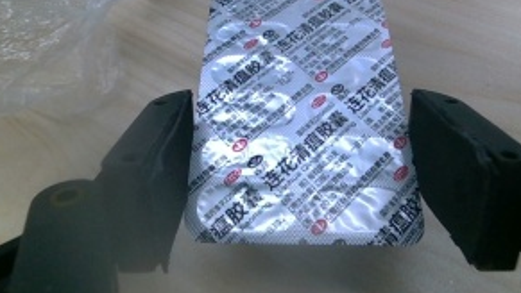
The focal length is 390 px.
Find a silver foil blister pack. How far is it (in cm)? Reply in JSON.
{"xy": [303, 177], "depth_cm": 8.5}
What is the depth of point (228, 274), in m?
0.123
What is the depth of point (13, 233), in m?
0.134
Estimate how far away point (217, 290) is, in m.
0.121
